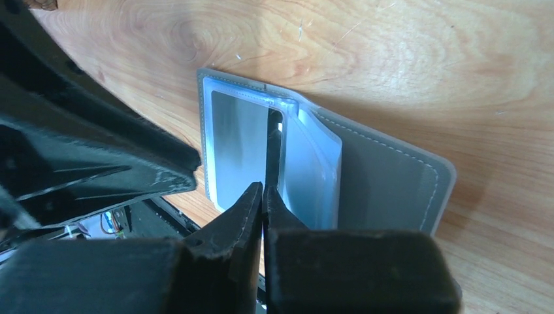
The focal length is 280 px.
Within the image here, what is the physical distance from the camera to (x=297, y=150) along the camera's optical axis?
5.81 inches

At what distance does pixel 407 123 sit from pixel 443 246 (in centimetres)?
5.4

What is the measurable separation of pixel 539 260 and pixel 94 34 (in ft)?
1.249

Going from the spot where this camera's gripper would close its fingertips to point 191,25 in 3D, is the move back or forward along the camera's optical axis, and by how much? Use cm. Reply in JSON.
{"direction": "forward", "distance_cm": 3.1}

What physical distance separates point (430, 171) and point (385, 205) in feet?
0.085

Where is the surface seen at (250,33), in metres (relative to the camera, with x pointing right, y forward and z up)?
(-0.013, 0.149, 0.065)

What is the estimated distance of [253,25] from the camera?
0.147 meters

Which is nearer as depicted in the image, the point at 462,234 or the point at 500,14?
the point at 500,14

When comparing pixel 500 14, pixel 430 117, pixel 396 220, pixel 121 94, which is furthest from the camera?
pixel 121 94

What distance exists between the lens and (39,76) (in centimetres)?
12.9

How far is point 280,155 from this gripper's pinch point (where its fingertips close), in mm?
22

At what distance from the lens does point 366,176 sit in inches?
5.03

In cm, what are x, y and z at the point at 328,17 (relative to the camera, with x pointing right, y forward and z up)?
(2.3, 11.8, 5.8)

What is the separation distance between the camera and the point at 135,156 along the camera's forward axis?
0.139 metres

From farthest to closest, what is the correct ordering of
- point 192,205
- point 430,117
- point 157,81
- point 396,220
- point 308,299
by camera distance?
1. point 192,205
2. point 157,81
3. point 396,220
4. point 430,117
5. point 308,299

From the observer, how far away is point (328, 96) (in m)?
0.130

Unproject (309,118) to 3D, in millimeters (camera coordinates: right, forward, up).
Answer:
(17, 137, 18)

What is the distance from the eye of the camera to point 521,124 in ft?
0.286

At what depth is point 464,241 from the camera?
110 mm

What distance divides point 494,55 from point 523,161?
35 millimetres

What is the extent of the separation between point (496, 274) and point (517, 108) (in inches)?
2.50

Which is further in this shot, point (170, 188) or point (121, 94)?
point (121, 94)

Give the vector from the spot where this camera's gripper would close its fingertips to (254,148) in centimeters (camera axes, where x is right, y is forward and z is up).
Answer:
(-0.6, 2.1, 2.2)

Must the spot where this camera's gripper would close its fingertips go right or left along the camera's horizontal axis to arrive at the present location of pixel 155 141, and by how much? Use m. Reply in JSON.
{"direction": "left", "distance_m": 0.060}

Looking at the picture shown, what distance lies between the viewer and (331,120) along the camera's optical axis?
0.131 m

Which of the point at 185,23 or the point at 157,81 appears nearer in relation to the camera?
the point at 185,23

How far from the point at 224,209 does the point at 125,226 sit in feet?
0.935
